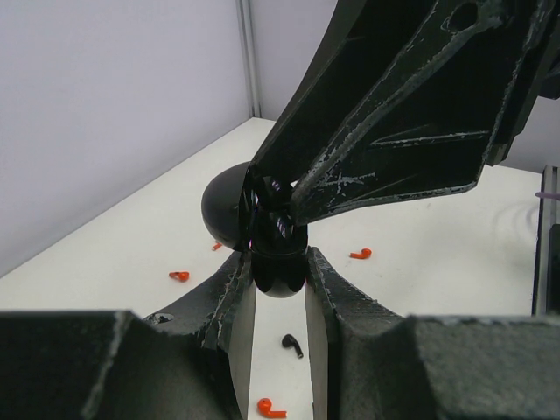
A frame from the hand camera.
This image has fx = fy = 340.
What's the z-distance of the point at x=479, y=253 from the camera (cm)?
51.5

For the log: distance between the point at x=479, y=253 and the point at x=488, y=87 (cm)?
47.1

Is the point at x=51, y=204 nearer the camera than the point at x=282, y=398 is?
No.

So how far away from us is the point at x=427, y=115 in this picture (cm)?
11.9

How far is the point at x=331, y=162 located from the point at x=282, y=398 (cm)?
33.5

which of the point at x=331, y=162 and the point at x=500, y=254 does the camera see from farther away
point at x=500, y=254

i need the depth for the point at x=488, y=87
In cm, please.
11.6

